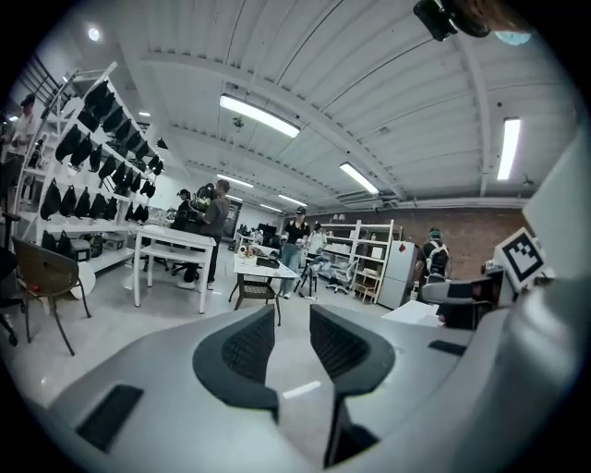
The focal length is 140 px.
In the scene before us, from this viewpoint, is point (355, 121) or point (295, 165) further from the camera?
point (295, 165)

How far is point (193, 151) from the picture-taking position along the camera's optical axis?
327.6 centimetres

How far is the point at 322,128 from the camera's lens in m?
1.869

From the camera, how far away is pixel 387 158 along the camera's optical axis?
2.292m

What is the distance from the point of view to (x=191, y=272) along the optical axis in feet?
6.110

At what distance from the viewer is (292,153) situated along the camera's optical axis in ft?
9.993

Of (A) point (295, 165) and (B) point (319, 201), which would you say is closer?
(A) point (295, 165)

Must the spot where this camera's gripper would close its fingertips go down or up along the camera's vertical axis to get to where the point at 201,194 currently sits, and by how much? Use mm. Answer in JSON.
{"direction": "up", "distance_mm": 679}

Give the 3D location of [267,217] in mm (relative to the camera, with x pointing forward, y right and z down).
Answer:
(5371, -1060, -752)

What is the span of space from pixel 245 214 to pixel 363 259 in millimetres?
4315

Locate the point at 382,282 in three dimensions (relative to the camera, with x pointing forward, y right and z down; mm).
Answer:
(2980, 2151, 1111)

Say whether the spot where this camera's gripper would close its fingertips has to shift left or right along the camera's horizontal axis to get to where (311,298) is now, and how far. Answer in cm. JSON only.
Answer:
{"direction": "right", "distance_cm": 33.3}

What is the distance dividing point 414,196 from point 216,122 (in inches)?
210.42

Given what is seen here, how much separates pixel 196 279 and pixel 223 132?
10.328ft

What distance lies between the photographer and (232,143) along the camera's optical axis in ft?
9.729

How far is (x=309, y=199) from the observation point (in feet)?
17.868

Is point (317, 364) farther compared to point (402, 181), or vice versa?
point (402, 181)

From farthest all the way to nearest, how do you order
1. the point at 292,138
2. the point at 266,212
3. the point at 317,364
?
the point at 266,212
the point at 292,138
the point at 317,364

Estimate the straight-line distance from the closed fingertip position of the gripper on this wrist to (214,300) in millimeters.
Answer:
2087

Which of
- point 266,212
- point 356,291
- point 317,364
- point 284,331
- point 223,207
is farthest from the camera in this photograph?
point 266,212

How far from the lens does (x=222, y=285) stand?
86.36 inches

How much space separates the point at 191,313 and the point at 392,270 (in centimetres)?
381.8

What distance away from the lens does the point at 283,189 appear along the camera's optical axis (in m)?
5.149

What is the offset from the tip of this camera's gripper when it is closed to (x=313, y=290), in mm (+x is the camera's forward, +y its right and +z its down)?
(3107, 452, 1246)

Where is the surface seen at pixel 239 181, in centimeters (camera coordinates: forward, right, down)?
(444.9, -188.8, -190.8)

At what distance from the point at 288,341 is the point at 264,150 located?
148.99 inches

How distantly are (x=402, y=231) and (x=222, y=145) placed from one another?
17.345 feet
